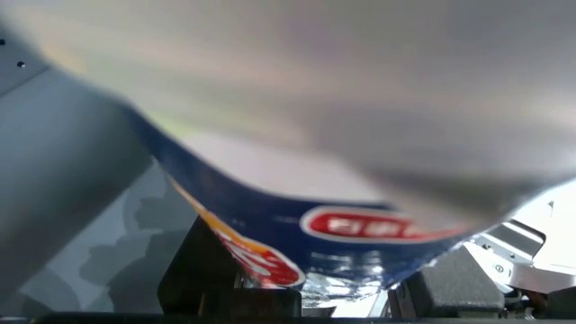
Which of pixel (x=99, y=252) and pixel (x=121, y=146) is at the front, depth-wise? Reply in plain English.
Between pixel (x=99, y=252) and pixel (x=121, y=146), the one that comes first in depth is pixel (x=99, y=252).
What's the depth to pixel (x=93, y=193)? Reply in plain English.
Relative to the camera, pixel (x=93, y=193) sits at a depth of 0.242 metres.
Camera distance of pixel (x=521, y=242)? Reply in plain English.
From the lens, pixel (x=521, y=242) is about 0.332 metres away.
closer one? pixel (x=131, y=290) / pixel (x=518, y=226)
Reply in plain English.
Looking at pixel (x=131, y=290) and pixel (x=518, y=226), the camera sits closer to pixel (x=131, y=290).
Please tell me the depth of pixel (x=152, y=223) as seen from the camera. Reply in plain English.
Pixel (x=152, y=223) is at a depth of 0.239 metres.
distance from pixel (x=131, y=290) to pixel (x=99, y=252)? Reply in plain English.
The straight-line distance between pixel (x=131, y=290) and pixel (x=99, y=252) is 0.039 metres.
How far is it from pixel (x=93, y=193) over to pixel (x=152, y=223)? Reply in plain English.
Pixel (x=152, y=223) lies at a distance from pixel (x=93, y=193) of about 0.057 metres.
